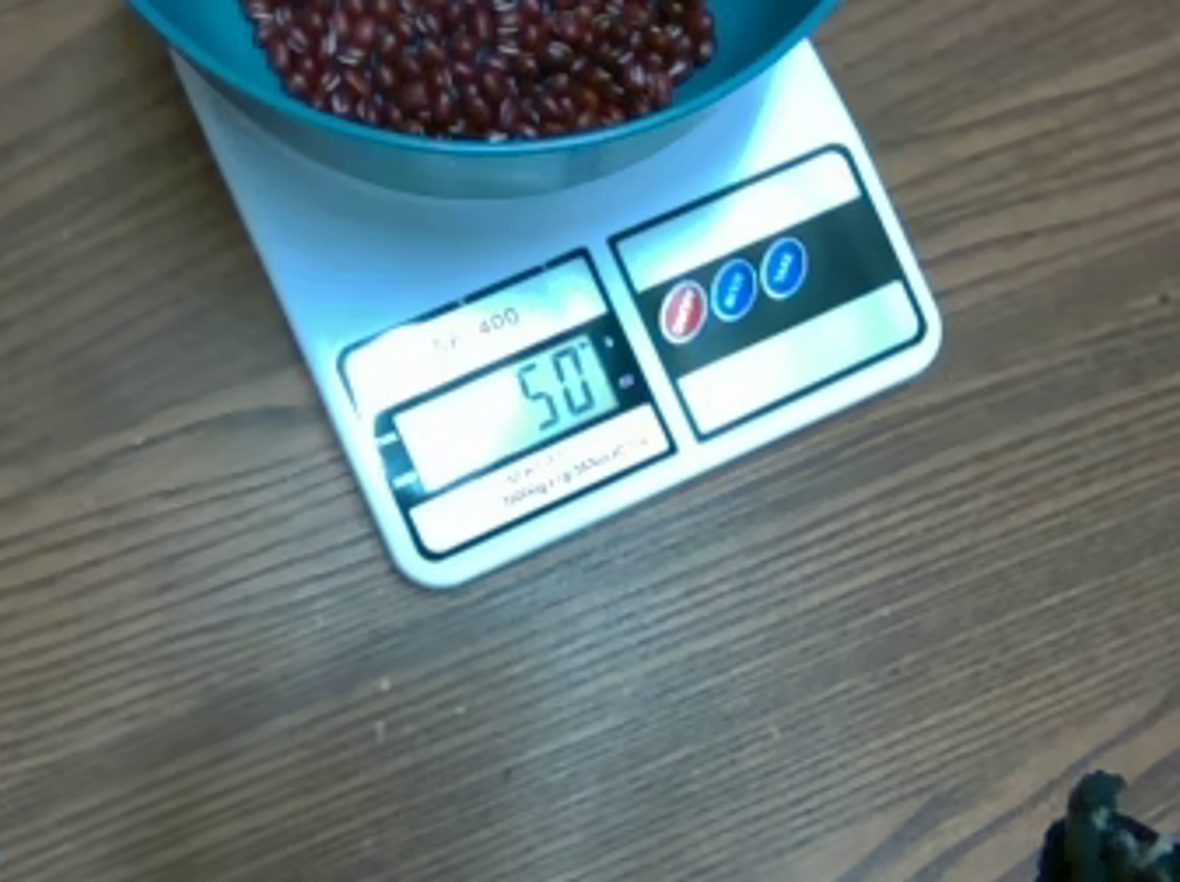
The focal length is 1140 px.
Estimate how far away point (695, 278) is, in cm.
28.6
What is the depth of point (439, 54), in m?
0.266
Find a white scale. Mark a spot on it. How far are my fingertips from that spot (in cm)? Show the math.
Where the fingertips would meet: pixel (506, 861), depth ≈ 9.5 cm
White scale: pixel (575, 337), depth ≈ 28.2 cm
Forward = object depth - fingertip depth = 28.2 - 9.5 = 18.7 cm
Right of the fingertips ≈ 1.5 cm
Down from the fingertips ≈ -6.4 cm
Distance = √(forward² + right² + down²) = √(18.7² + 1.5² + (-6.4)²) = 19.8 cm
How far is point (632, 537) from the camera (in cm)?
29.3
